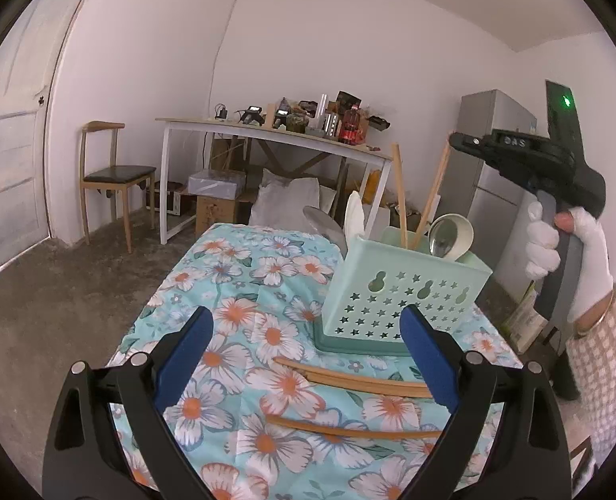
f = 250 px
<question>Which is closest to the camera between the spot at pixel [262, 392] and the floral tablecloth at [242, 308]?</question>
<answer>The spot at pixel [262, 392] is closer.</answer>
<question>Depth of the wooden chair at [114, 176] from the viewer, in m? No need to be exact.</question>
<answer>Maybe 0.94m.</answer>
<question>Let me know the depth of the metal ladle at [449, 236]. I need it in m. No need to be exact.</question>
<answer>Roughly 0.25m from the viewpoint.</answer>
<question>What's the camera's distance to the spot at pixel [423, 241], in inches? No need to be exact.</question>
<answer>The depth is 11in.</answer>
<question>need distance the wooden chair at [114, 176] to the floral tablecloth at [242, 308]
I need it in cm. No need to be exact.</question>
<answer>roughly 122cm</answer>
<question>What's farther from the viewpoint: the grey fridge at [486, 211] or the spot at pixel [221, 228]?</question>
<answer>The grey fridge at [486, 211] is more distant.</answer>
